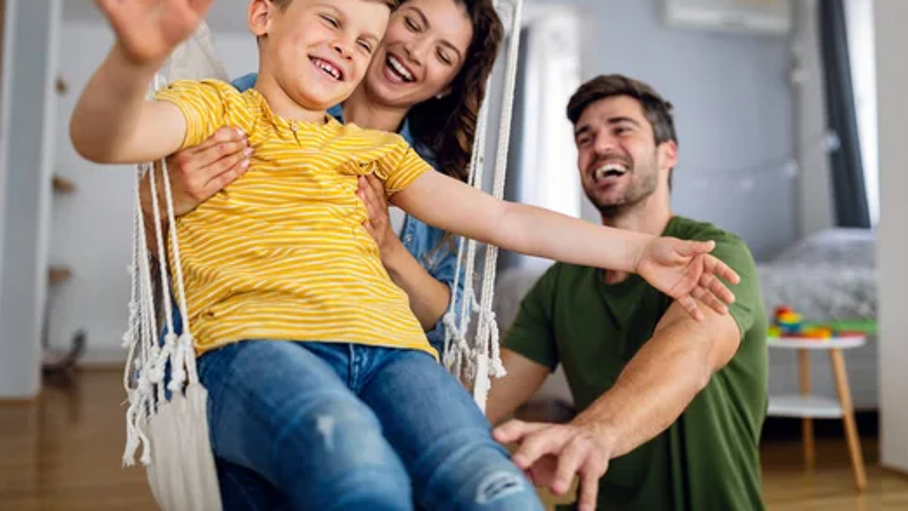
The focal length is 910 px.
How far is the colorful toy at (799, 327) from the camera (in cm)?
299.6
